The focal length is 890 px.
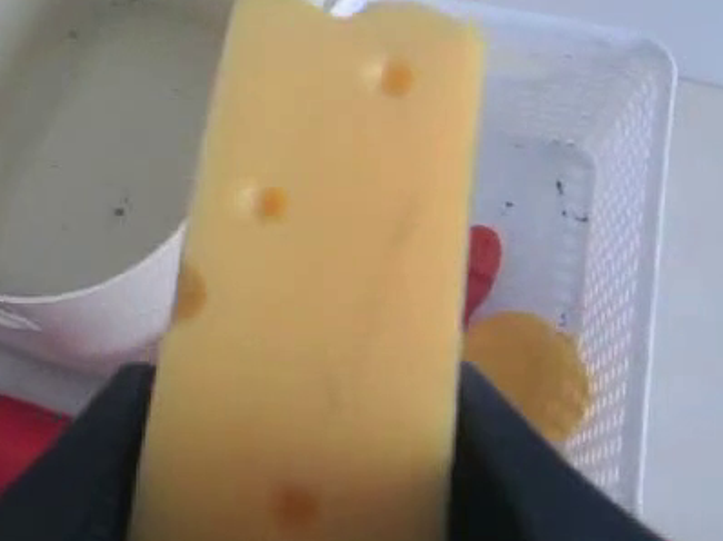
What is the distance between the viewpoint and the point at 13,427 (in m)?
0.385

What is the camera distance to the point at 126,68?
466 mm

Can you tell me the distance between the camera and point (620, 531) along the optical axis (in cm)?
8.3

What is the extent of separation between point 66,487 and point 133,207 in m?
0.363

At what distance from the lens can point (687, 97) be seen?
1.543 feet

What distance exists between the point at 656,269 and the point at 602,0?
164 mm

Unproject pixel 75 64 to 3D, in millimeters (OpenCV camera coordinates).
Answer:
(-154, -111, 466)

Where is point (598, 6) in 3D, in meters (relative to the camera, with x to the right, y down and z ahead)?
(0.115, -0.129, 0.439)

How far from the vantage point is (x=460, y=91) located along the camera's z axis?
0.105 meters

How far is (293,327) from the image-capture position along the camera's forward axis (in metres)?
0.094

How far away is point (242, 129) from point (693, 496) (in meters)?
0.350

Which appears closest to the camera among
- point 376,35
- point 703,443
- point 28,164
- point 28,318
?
point 376,35

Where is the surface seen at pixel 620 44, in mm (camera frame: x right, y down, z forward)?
(108, -95, 379)

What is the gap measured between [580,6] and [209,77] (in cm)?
19.2

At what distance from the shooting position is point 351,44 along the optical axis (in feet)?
0.344

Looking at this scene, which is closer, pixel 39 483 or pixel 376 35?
pixel 39 483

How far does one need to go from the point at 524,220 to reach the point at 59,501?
0.371 m

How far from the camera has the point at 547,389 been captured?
35.3 cm

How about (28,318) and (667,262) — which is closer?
(28,318)

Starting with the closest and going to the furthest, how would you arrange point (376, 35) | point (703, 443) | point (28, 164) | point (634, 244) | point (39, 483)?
point (39, 483) < point (376, 35) < point (634, 244) < point (703, 443) < point (28, 164)

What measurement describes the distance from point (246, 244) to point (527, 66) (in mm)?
331

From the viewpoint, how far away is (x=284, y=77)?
4.01 inches

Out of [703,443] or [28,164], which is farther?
[28,164]
